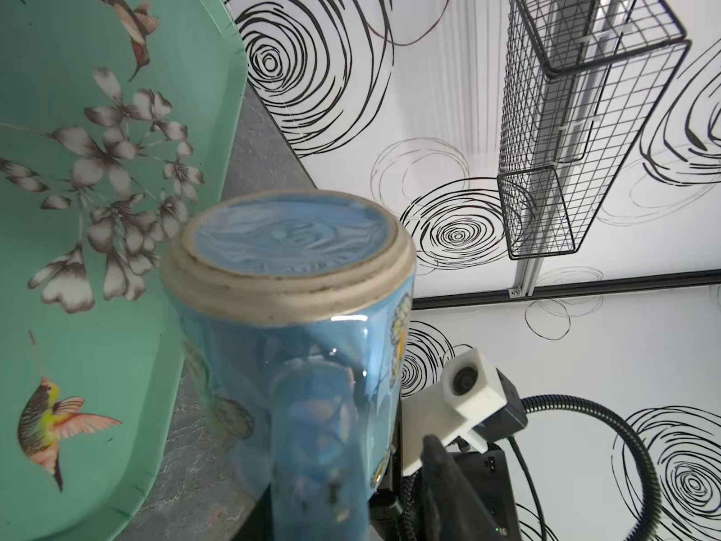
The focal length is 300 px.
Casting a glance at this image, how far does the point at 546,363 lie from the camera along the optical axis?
83.0cm

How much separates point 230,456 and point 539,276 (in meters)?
0.94

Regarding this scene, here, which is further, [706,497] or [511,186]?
[706,497]

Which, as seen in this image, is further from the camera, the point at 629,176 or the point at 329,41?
the point at 629,176

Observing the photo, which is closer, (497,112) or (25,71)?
(25,71)

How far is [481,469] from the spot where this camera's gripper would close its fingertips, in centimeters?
18.7

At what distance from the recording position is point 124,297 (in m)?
0.21

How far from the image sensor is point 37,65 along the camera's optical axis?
185 millimetres

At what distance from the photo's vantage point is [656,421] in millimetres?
696

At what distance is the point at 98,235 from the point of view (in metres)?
0.20

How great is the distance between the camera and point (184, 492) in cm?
24.2

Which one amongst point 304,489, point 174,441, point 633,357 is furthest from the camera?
point 633,357

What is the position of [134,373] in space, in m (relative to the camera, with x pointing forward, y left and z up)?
(0.214, 0.157, -0.067)

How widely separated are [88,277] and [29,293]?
29 mm

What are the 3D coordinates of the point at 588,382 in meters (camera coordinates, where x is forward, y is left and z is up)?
(0.776, -0.605, -0.277)

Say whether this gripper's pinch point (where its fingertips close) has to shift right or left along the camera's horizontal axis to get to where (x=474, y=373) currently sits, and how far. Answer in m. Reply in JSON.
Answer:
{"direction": "right", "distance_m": 0.069}

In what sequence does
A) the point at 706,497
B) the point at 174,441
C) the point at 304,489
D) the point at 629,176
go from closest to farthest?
the point at 304,489 → the point at 174,441 → the point at 629,176 → the point at 706,497

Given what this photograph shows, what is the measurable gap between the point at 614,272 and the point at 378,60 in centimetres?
82.5

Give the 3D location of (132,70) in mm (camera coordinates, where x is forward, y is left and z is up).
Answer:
(239, 174, 143)

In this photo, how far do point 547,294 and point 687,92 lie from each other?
577 millimetres

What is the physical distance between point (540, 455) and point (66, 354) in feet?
3.06

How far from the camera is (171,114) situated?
0.883ft

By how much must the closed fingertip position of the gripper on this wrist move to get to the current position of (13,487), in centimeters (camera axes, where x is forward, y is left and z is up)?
(6.2, 17.6, -4.9)

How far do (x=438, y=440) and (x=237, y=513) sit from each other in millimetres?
301

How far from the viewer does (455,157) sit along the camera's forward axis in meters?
0.54

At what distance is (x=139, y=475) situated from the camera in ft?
0.69

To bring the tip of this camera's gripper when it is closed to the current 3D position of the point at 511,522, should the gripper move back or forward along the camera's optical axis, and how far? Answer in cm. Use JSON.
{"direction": "forward", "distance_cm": 11.6}
